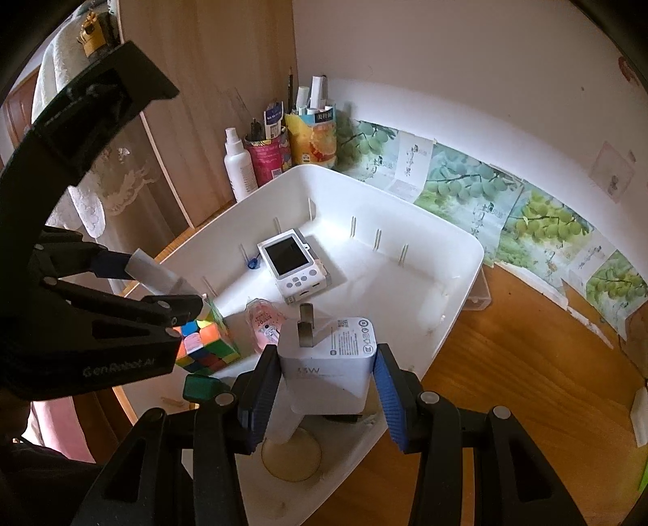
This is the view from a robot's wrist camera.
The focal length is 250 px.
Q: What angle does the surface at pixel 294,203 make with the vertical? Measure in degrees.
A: about 5 degrees
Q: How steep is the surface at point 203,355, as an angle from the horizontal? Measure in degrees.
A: about 86 degrees
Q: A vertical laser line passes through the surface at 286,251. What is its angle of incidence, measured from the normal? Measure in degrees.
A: about 0 degrees
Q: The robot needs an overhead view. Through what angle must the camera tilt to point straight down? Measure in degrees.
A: about 39 degrees
